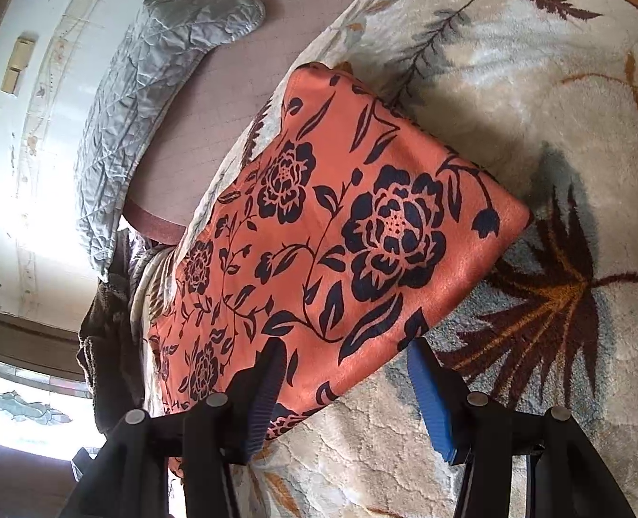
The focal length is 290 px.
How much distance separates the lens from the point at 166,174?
1.658 ft

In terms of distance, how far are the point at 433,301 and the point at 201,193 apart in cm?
54.1

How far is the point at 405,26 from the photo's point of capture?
0.700ft

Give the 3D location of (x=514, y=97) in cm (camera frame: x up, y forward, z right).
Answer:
(9.1, 11.6, 10.5)

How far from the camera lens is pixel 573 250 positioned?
94 millimetres

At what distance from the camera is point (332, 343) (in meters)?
0.160

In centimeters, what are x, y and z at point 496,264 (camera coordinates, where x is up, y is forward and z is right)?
(-0.2, 12.5, 8.7)

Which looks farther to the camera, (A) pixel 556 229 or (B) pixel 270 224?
(B) pixel 270 224

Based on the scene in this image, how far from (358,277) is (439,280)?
50mm

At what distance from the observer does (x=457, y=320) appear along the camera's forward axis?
13.3 cm

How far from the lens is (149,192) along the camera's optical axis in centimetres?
52.2

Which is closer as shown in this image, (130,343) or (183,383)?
(183,383)

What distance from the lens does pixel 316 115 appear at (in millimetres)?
214

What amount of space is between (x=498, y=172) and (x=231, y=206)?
264mm

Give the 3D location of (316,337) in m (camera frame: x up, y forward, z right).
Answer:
(-0.047, 0.170, -0.002)

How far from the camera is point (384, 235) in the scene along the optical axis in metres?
0.152

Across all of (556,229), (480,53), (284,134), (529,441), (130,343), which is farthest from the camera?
(130,343)

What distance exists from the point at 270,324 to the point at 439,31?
279 millimetres

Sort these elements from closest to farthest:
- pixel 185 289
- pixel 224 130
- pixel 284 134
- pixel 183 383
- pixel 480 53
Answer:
1. pixel 480 53
2. pixel 284 134
3. pixel 183 383
4. pixel 185 289
5. pixel 224 130

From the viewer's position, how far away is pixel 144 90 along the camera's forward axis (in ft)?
1.136

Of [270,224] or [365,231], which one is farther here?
[270,224]

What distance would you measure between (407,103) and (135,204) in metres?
0.576

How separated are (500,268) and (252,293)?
183 millimetres
